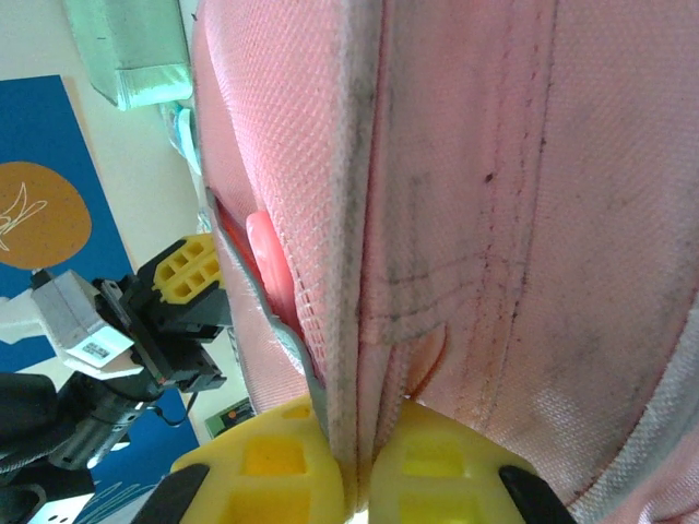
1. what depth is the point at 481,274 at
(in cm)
8.3
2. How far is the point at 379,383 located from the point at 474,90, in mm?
50
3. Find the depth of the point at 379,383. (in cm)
6.7
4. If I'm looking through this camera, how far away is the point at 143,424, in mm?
788
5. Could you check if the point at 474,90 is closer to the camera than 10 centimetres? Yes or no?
yes
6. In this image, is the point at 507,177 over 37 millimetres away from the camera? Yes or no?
yes
